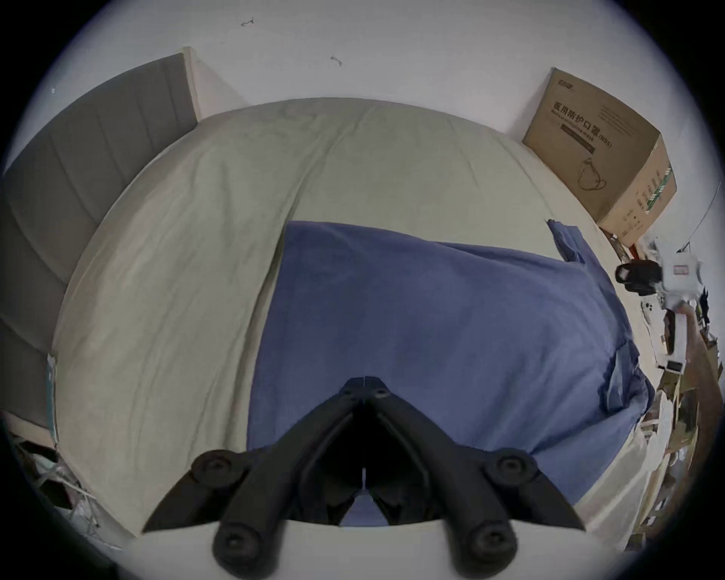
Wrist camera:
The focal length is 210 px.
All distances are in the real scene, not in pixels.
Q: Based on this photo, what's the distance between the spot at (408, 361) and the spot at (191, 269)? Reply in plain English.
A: In the real scene, the spot at (408, 361) and the spot at (191, 269) are separated by 240 mm, point to point.
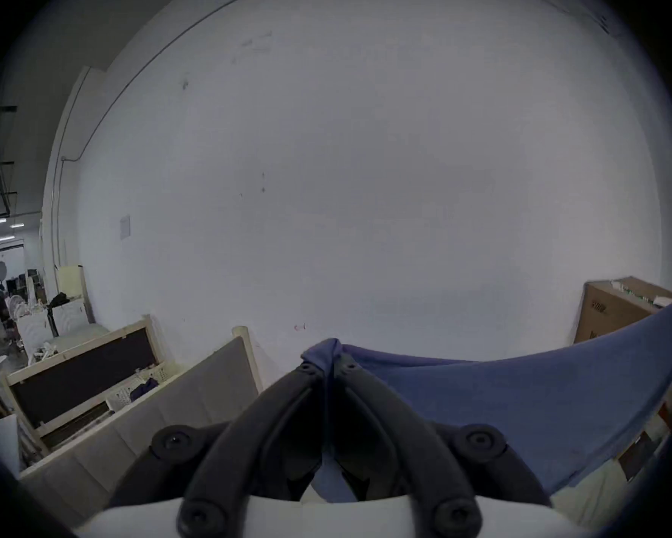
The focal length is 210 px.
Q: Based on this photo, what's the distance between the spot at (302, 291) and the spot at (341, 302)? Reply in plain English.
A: In the real scene, the spot at (302, 291) and the spot at (341, 302) are separated by 150 mm, point to point.
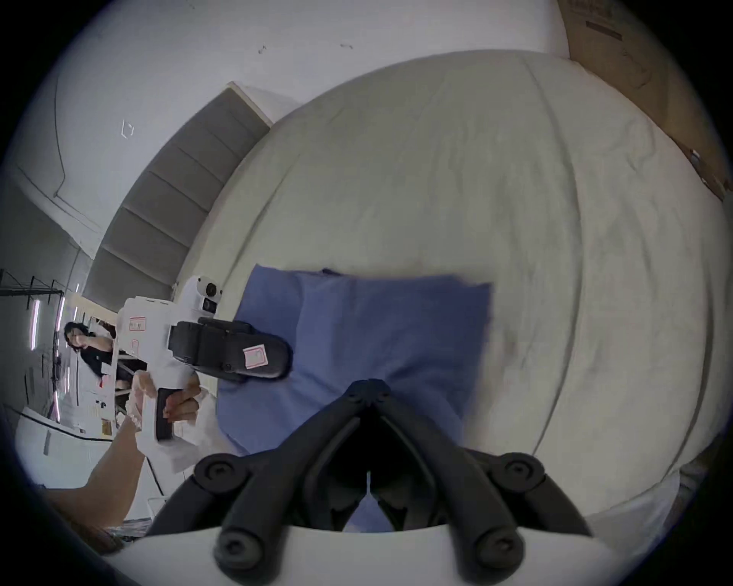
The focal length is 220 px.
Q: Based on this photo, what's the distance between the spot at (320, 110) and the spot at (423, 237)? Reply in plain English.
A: In the real scene, the spot at (320, 110) and the spot at (423, 237) are separated by 700 mm, point to point.
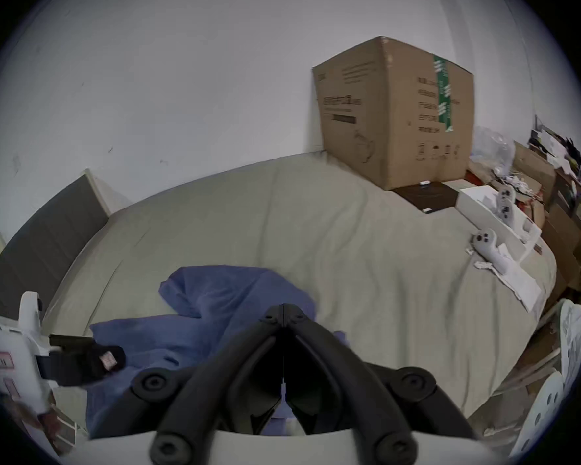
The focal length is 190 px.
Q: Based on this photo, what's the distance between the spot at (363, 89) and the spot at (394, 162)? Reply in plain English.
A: In the real scene, the spot at (363, 89) and the spot at (394, 162) are separated by 270 mm, point to point.
